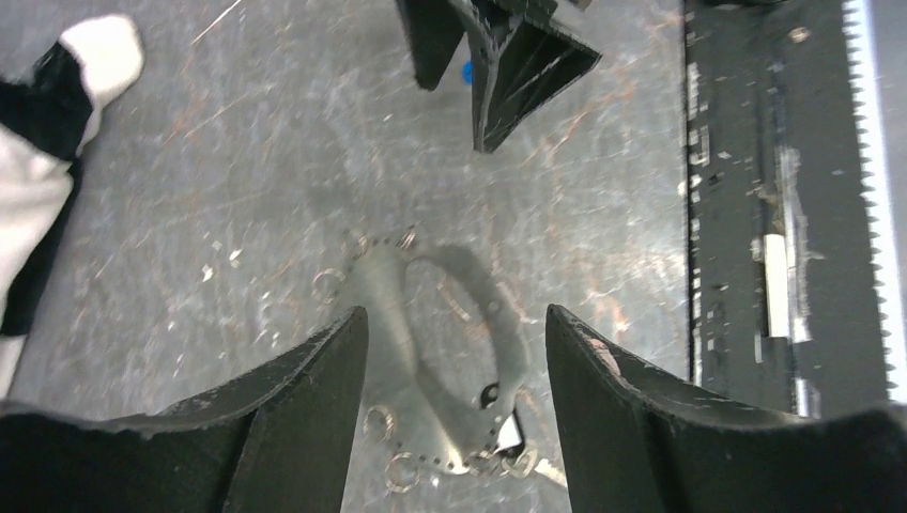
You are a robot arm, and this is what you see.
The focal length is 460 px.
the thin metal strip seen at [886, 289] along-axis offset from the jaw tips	9.1 centimetres
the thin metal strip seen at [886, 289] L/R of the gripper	right
